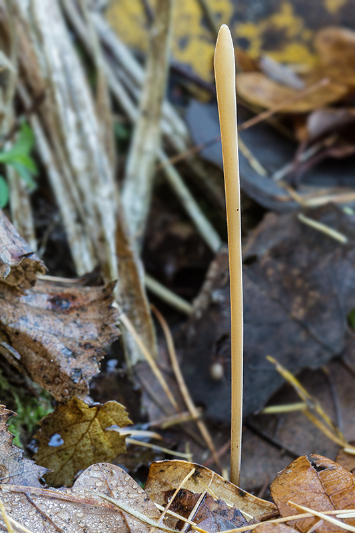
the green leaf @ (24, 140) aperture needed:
6 mm
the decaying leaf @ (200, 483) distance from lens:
135 mm
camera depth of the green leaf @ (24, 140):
198 mm
